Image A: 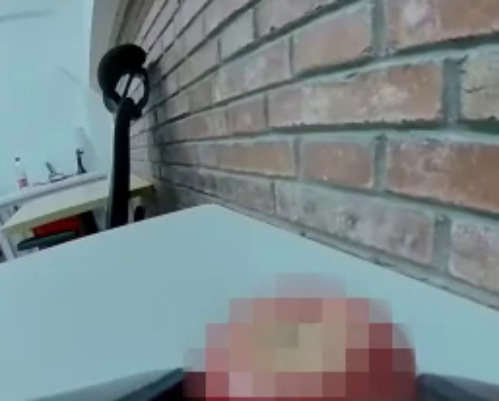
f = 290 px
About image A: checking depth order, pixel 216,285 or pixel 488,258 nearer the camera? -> The nearer one is pixel 488,258.
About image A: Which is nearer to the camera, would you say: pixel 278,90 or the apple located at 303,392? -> the apple located at 303,392
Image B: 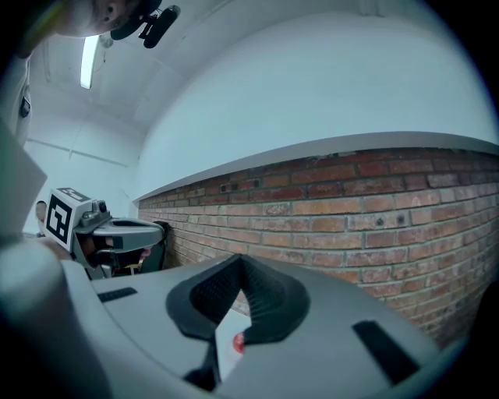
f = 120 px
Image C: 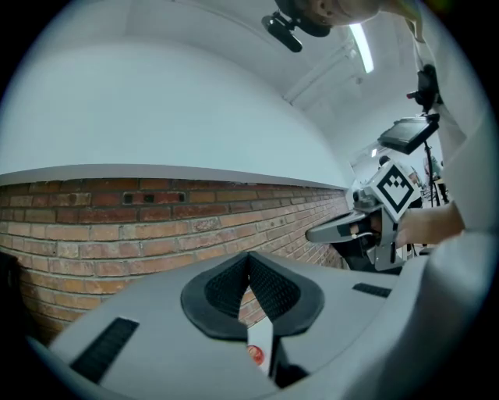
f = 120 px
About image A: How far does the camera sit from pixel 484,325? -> The depth is 149 mm.
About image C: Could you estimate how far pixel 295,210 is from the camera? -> Approximately 809 mm.
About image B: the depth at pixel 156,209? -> 1095 mm or so.
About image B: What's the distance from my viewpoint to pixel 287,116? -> Its depth is about 308 mm.
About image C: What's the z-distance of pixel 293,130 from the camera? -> I'd say 928 mm.
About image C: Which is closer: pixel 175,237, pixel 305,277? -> Going with pixel 305,277.
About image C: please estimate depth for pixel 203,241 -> It's 409 mm away.
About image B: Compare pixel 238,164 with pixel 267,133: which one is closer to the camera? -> Closer: pixel 267,133
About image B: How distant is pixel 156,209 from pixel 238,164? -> Close to 1183 mm.
